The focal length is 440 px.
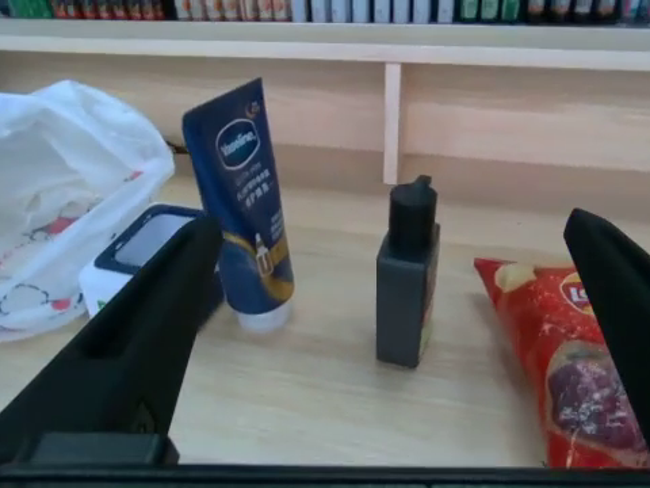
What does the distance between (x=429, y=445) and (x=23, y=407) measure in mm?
276

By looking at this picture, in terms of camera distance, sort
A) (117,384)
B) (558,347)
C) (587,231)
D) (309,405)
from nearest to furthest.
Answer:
1. (117,384)
2. (587,231)
3. (558,347)
4. (309,405)

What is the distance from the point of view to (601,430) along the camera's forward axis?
21.7 centimetres

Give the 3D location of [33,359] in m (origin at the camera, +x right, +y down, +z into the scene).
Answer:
(-0.240, 0.096, 0.387)

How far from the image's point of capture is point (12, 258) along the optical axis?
1.655ft

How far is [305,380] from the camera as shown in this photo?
34.7 cm

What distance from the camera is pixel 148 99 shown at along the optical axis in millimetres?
757

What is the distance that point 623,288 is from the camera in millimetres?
91

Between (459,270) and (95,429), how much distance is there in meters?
0.408

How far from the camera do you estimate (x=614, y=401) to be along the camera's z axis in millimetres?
226

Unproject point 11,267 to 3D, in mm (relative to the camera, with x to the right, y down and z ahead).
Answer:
(-326, 25, 491)

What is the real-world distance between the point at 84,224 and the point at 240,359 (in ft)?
0.578

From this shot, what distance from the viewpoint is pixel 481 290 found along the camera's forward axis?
16.09 inches

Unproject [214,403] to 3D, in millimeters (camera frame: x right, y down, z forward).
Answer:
(-82, 119, 339)

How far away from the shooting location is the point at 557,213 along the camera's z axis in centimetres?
50.3

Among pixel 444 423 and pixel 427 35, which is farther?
pixel 427 35

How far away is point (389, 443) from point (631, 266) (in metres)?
0.243

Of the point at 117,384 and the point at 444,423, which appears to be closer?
the point at 117,384

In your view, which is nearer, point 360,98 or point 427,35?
point 427,35

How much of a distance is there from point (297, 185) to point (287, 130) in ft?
0.470

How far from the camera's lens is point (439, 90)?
1.940 feet

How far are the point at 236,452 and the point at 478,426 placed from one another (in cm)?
16.7

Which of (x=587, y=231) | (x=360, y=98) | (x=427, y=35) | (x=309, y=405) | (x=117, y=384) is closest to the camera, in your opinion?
(x=117, y=384)
